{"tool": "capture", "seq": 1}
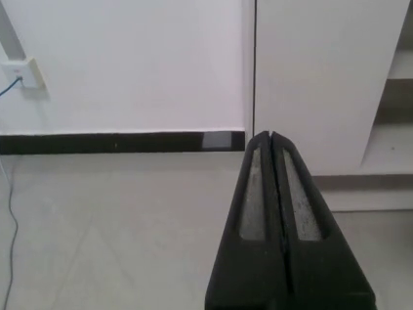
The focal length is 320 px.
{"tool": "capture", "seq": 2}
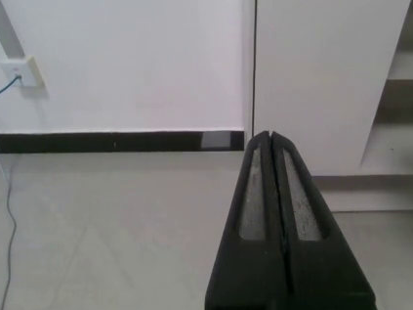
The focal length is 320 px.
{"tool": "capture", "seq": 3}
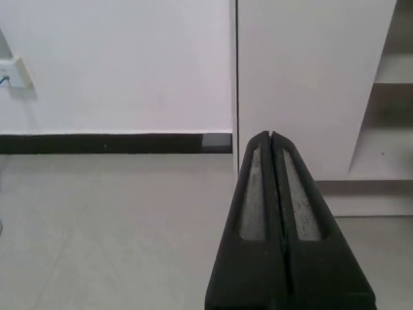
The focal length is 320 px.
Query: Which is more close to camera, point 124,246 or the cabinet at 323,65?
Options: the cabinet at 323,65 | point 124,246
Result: the cabinet at 323,65
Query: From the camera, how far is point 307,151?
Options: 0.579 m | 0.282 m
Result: 0.579 m
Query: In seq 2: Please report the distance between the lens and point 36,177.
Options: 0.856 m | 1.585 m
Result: 0.856 m
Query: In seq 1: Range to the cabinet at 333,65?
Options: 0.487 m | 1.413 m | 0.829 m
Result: 0.487 m
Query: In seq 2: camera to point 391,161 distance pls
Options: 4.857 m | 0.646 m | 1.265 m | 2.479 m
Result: 0.646 m
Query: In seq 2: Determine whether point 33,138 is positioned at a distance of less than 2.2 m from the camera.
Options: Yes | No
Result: Yes
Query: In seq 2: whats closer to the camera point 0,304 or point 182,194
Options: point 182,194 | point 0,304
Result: point 0,304
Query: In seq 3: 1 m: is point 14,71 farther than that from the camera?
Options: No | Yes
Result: No
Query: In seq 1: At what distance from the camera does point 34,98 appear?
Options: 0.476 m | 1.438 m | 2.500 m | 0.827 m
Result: 0.827 m
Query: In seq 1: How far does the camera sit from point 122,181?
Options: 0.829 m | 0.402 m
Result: 0.829 m
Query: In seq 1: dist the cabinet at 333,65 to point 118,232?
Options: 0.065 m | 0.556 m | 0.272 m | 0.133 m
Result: 0.556 m
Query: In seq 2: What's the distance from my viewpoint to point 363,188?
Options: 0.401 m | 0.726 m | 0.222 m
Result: 0.726 m
